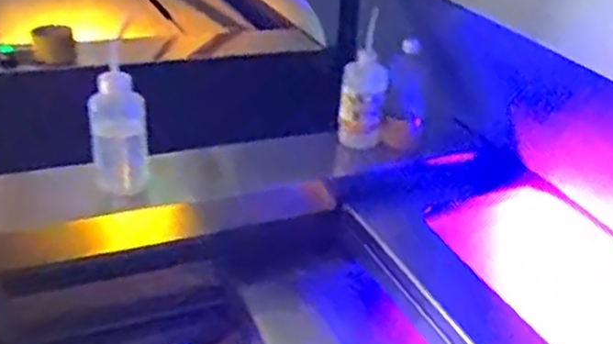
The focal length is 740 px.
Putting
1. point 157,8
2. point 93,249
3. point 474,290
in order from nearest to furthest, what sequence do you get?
point 93,249 < point 474,290 < point 157,8

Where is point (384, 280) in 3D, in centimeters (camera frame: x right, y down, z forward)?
(12.0, 16.6, 112.2)

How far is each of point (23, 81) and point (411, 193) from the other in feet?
2.748

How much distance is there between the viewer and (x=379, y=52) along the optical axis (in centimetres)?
123.2

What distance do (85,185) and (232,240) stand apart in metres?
0.221

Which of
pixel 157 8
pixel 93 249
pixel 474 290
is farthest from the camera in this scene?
pixel 157 8

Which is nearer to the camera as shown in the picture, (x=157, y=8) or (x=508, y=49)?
(x=508, y=49)

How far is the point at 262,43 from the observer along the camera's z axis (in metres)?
1.773

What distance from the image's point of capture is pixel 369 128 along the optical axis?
128.2cm

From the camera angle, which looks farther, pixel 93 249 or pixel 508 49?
pixel 508 49

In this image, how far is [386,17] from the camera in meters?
1.217

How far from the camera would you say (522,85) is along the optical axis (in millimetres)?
1247

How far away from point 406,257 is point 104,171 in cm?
49.5

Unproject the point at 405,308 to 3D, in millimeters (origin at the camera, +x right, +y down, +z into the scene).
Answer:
(153, 212, 1131)

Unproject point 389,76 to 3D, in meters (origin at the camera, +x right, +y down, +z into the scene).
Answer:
(0.140, -0.160, 1.225)

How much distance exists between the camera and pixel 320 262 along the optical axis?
3.660 ft

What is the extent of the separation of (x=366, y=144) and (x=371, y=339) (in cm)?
34.4

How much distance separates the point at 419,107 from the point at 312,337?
0.433 meters

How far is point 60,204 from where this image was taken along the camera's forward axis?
109.1 cm

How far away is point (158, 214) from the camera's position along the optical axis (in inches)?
42.63

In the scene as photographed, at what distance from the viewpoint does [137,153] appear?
1109 mm

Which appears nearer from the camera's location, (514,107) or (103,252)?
(103,252)

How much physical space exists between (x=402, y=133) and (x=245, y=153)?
27.7 cm
